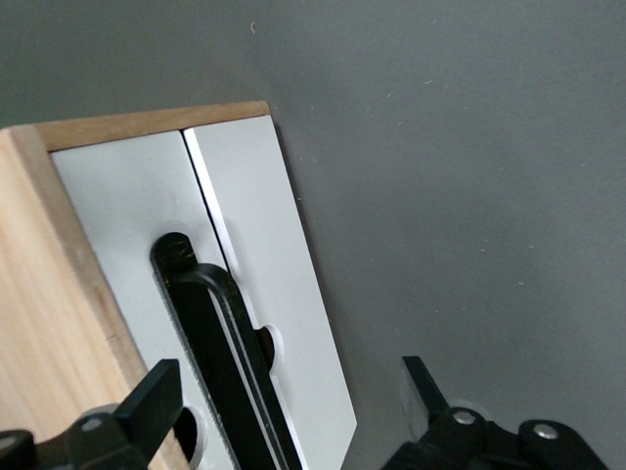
Question: Out of the handle at (209, 332) and point (422, 399), which one is the farther away? Tell me briefly.
Answer: My answer is the handle at (209, 332).

Question: Distance of point (175, 309) from the lens? No need to be exact. Tell me briefly.
Answer: About 21 cm from the camera.

Question: What's the range from the camera to point (34, 129)? No need to be exact. Tell me briefly.
Answer: Estimated at 15 cm.

Question: how far is point (34, 129) from the handle at (209, 332) in real life
No need to be exact. Tell me briefly.
Answer: 13 cm

